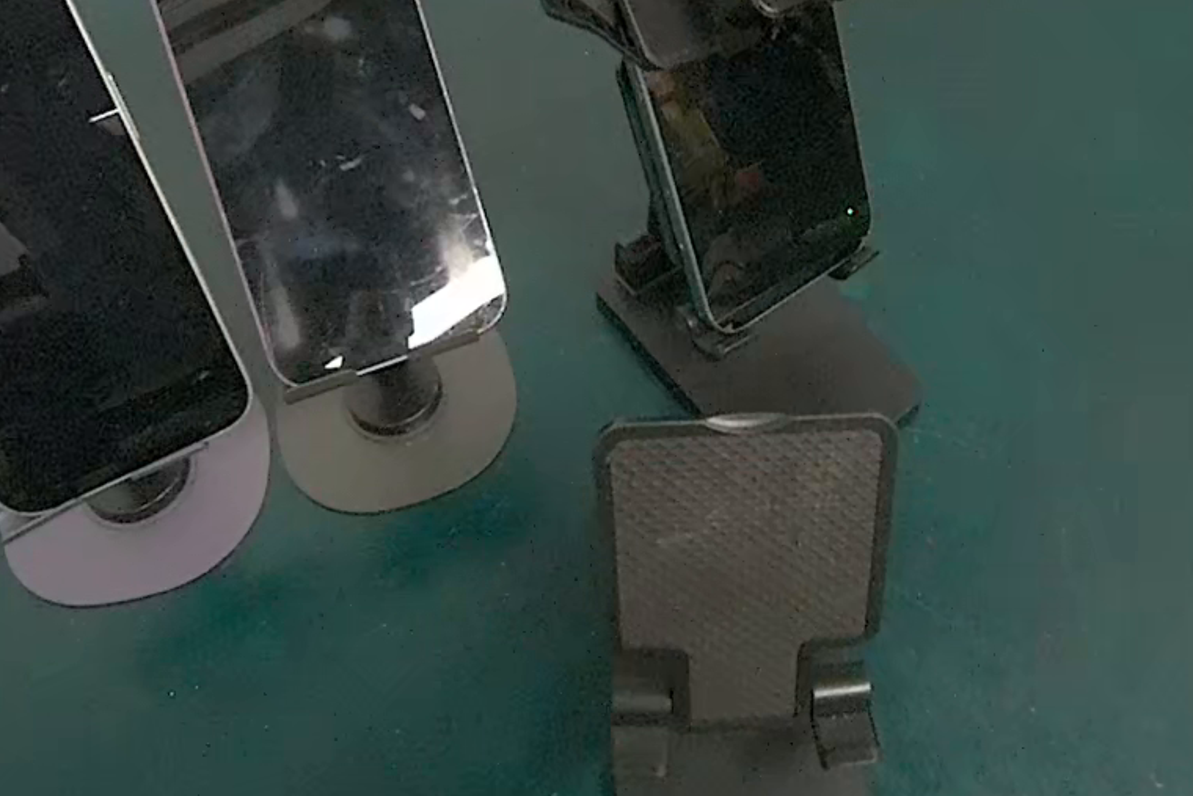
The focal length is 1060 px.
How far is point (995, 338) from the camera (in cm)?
40.1
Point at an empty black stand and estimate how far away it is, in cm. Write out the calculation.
Location: (746, 649)
Edge pixels: (611, 675), (866, 664)
Apparent size = √((866 − 611)² + (675 − 664)²) = 255 px
Real size ≈ 6.7 cm
Depth = focal length × real size ÷ apparent size = 1060 × 6.7 ÷ 255 = 27.9 cm
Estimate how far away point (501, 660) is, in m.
0.325
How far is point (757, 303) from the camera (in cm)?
34.2
